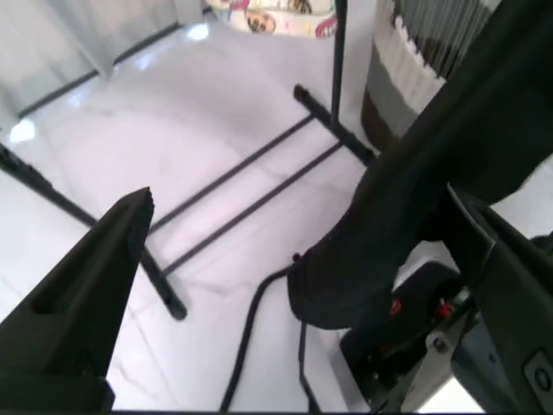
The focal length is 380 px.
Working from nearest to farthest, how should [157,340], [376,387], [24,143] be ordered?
[376,387] < [157,340] < [24,143]

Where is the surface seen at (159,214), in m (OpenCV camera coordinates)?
(-0.351, 0.023, 1.107)

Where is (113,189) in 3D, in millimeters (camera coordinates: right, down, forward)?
(-524, -57, 1178)

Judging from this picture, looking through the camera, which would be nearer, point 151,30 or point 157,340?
point 157,340

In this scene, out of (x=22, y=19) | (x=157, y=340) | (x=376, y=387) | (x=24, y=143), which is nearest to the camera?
(x=376, y=387)

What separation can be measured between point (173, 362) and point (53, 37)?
1.12 m

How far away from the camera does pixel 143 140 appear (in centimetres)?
125.0

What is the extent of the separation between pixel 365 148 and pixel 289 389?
0.71 m

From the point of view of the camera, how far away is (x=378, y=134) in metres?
1.07

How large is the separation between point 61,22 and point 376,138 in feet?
3.50

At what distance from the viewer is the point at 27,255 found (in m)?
1.10

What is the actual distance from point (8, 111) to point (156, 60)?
54.4 cm

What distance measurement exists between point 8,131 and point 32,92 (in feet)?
0.54

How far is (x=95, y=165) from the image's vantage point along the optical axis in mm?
1221

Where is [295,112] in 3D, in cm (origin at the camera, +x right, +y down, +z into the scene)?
(6.4, -31.7, 125.0)

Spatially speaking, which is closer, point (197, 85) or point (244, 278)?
point (244, 278)

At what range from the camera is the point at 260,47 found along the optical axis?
1380mm

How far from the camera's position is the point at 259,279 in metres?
1.03

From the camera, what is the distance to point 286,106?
1.26 metres

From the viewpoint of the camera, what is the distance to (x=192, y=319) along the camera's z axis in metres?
0.99

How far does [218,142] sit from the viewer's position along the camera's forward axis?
4.021ft

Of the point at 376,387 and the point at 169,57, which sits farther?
the point at 169,57

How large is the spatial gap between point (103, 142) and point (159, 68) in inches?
14.02
